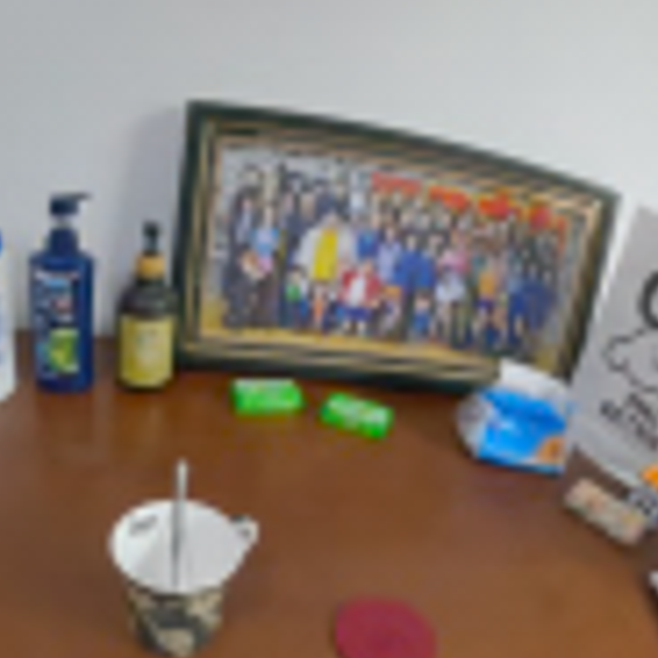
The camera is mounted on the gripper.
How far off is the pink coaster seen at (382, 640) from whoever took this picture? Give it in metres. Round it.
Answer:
It's roughly 0.48 m from the lens.
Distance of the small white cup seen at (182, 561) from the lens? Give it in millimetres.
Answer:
Around 452 mm.
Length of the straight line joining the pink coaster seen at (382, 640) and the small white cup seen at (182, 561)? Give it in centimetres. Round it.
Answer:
Straight line: 18 cm.
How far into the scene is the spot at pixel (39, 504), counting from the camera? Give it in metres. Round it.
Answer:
Roughly 0.55 m.
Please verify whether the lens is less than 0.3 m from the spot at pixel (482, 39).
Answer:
no
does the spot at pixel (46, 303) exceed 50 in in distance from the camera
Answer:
no
